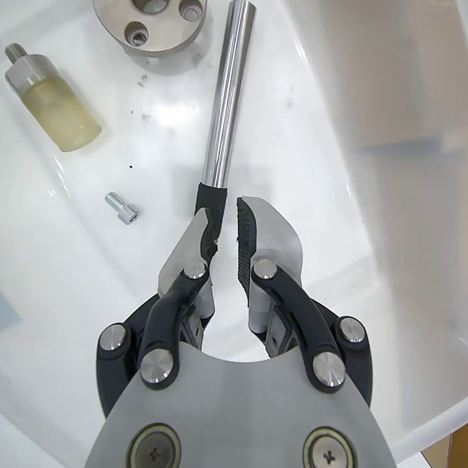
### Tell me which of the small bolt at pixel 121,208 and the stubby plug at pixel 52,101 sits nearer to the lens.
I'd say the stubby plug.

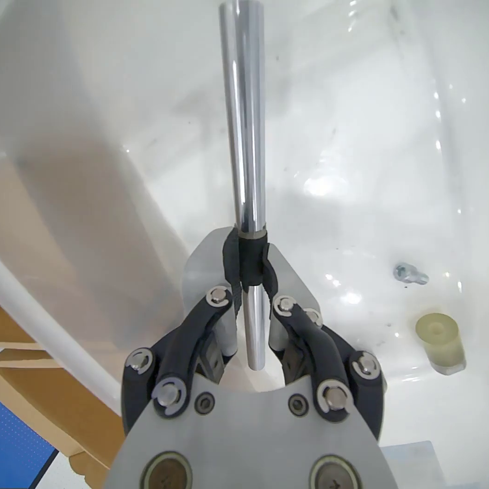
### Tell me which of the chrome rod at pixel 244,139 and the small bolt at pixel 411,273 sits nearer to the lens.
I'd say the chrome rod.

